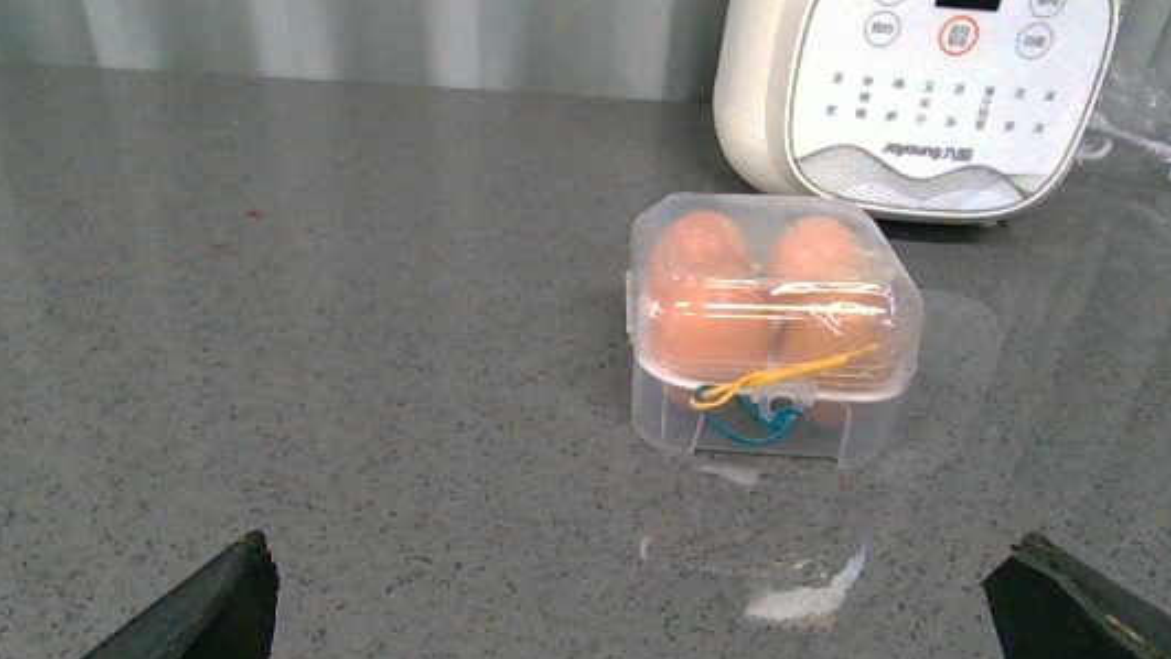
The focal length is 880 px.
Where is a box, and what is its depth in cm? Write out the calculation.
Position in the image: (772, 307)
Endpoints: (626, 316), (919, 337)
Apparent size = √((919 - 626)² + (337 - 316)²) = 294 px
True size ≈ 10.0 cm
Depth = focal length · true size / apparent size = 880 · 10.0 / 294 = 29.9 cm
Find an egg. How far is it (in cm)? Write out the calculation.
Position in the image: (704, 245)
Endpoints: (656, 244), (746, 244)
Apparent size = 746 - 656 = 90 px
True size ≈ 3.5 cm
Depth = focal length · true size / apparent size = 880 · 3.5 / 90 = 34.2 cm
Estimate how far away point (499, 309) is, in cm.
40.4
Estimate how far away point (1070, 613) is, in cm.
8.6
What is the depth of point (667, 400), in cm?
30.8
